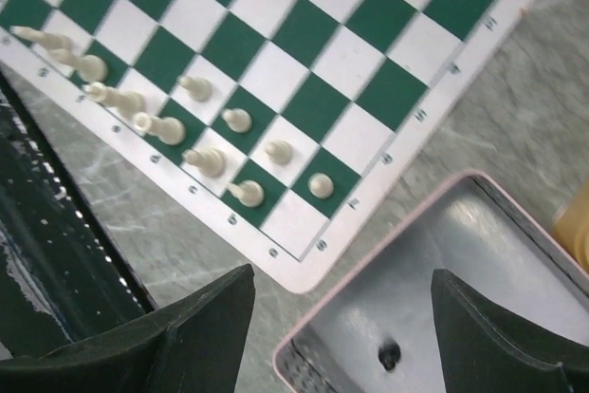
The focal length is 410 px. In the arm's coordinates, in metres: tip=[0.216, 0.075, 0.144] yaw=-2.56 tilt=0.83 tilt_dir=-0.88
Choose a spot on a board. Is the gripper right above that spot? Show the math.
Board: at (347, 73)
Going straight down, the gripper lands at: (372, 244)
Error right in the image ~ -0.016 m
Error up in the image ~ 0.117 m
Image right, in the arm's axes = (cos(yaw), sin(yaw)) = (cos(-2.56), sin(-2.56)) = (-0.836, -0.549)
Image up, in the arm's axes = (-sin(yaw), cos(yaw)) = (0.549, -0.836)
Move = error right * image right + error up * image up = -0.016 * (-0.836, -0.549) + 0.117 * (0.549, -0.836) = (0.078, -0.089) m
Goal = tip + move = (0.216, 0.075) + (0.078, -0.089) = (0.294, -0.014) m
Length of the move = sqrt(0.078**2 + (-0.089)**2) = 0.118 m
Lined up (within 0.02 m)? 0.118 >= 0.02, so no
